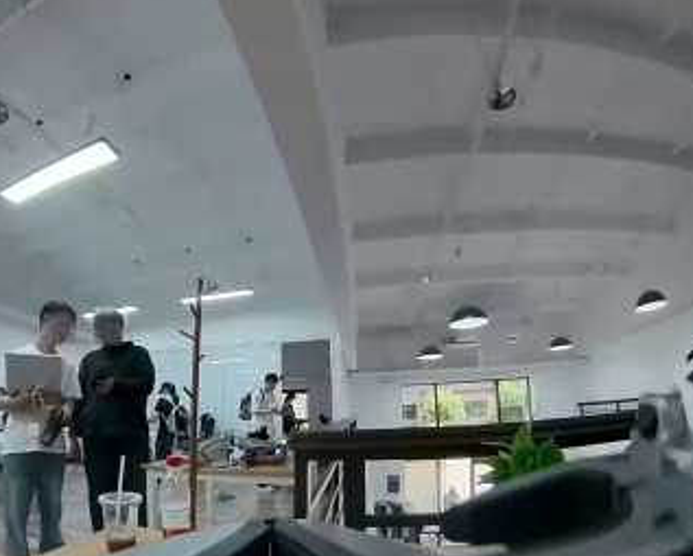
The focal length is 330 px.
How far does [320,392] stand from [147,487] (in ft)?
13.49

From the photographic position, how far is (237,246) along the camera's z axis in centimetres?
524.3

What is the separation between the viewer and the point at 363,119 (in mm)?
3438

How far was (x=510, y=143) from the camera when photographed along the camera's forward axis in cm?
384.2

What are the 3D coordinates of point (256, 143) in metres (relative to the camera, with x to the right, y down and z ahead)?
(-0.883, -1.444, 3.424)

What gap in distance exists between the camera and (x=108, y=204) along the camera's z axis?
367.4cm

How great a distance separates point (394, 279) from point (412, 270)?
1.217 feet

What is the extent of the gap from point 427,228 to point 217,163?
10.289 feet

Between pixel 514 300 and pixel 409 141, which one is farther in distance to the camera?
pixel 514 300

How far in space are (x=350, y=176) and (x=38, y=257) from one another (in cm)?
515.6

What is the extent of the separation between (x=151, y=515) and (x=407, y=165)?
4234 millimetres

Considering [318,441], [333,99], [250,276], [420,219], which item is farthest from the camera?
[250,276]

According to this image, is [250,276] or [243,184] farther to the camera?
[250,276]

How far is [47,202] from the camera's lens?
10.732ft

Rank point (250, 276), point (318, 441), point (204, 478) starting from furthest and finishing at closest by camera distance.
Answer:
point (250, 276)
point (204, 478)
point (318, 441)

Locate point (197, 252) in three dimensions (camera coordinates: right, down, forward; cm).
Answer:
(-241.9, -49.8, 520.5)

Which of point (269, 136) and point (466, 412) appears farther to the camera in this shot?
point (466, 412)

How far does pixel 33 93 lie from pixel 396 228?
4694mm

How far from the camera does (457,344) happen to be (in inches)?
268.52

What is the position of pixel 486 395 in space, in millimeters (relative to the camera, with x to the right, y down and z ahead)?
(2966, 2267, 6513)

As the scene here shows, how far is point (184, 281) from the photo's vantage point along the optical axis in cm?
608.6

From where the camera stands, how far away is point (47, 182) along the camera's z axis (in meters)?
2.03

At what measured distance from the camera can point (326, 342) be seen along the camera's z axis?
19.039 feet
